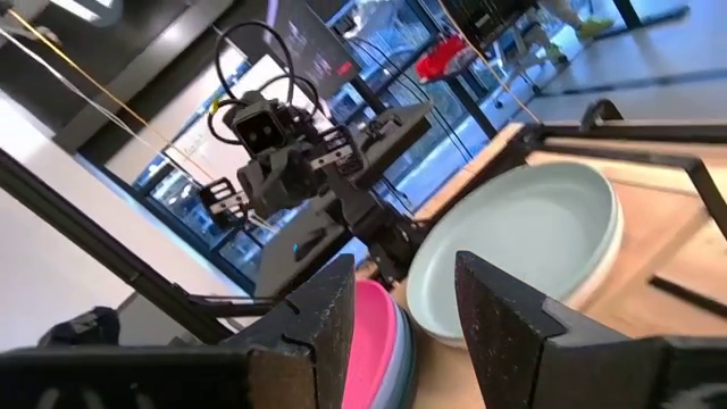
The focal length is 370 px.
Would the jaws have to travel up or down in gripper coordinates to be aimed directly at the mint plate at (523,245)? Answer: down
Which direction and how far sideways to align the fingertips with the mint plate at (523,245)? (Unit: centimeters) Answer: 11.4 centimeters right
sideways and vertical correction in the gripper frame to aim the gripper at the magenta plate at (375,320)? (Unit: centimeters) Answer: 0.8 centimeters left, 15.3 centimeters down
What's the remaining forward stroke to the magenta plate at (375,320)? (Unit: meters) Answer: 0.171 meters
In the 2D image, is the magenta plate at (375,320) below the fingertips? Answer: yes
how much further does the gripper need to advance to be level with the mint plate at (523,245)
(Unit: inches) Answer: 7.0 inches
